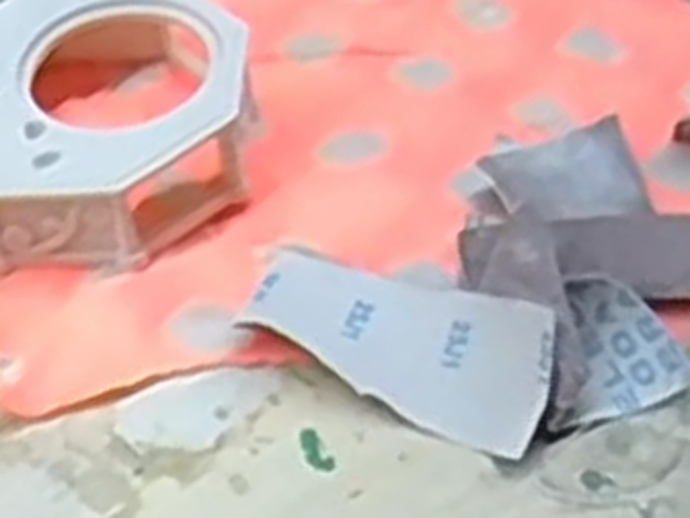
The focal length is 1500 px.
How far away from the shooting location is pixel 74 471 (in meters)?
0.435

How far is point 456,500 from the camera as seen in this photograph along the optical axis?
42.7 centimetres

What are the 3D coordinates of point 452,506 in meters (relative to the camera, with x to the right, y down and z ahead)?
(0.030, 0.070, 0.426)

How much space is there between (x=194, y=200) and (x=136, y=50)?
0.084 metres

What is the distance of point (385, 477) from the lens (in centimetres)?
43.4

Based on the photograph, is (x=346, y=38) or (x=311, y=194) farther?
(x=346, y=38)

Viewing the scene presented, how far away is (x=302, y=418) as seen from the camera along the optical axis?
0.448 metres

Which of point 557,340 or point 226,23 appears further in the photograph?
point 226,23

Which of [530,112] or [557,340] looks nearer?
[557,340]

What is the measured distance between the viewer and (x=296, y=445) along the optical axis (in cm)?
44.2

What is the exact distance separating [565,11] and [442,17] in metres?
0.045

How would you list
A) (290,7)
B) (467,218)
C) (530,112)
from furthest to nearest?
(290,7)
(530,112)
(467,218)

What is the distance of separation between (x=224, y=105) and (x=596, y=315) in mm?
136

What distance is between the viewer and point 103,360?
0.459 m

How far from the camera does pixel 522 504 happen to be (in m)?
0.427

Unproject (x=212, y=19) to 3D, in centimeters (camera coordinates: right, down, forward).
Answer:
(-4.6, -8.2, 52.1)

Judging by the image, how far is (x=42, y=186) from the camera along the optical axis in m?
0.468

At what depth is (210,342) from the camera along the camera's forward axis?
1.529 ft

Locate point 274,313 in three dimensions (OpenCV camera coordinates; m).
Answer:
(-0.022, 0.017, 0.470)

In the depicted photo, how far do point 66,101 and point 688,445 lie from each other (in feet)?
0.827

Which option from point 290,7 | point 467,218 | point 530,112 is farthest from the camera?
point 290,7

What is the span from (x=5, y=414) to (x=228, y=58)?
145mm

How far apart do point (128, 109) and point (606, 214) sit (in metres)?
0.175
